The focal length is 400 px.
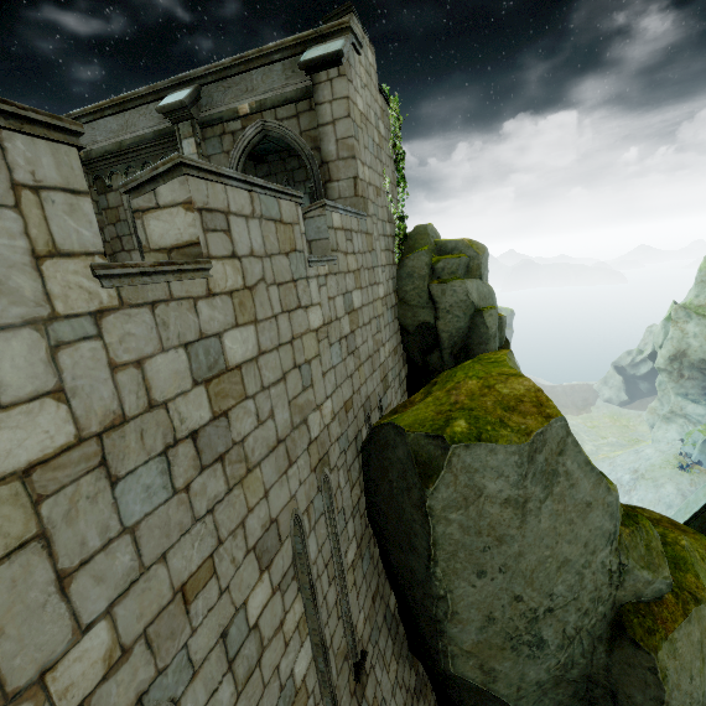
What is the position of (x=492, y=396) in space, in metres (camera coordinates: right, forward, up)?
(2.04, 5.74, -0.65)

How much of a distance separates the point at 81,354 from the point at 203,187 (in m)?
1.89

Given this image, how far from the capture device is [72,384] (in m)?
2.32

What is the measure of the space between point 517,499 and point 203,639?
3.95 metres

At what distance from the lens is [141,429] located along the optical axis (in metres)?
2.75

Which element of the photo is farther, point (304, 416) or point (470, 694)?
point (470, 694)

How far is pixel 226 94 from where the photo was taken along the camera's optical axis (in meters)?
8.89

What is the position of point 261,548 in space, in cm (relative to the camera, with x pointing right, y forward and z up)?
(-93, 402, -200)

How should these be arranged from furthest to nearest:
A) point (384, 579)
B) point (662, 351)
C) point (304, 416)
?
1. point (662, 351)
2. point (384, 579)
3. point (304, 416)

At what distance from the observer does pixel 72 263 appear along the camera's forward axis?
2.37 metres

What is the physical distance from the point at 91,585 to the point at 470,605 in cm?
493

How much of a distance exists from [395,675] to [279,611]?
514 cm

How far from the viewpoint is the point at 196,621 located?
309 cm

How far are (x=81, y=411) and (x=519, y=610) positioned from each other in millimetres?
6124

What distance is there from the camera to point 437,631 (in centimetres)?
558

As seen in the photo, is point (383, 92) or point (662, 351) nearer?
point (383, 92)

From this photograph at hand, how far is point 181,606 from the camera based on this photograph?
9.76ft

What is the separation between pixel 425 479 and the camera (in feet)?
17.1

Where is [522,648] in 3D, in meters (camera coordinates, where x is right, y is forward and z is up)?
(2.53, 5.78, -4.42)

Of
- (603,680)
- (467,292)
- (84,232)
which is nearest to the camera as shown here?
(84,232)

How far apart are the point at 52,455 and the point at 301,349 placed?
3.20 metres

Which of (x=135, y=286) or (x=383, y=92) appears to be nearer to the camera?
(x=135, y=286)

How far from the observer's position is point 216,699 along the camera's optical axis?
3.26 metres
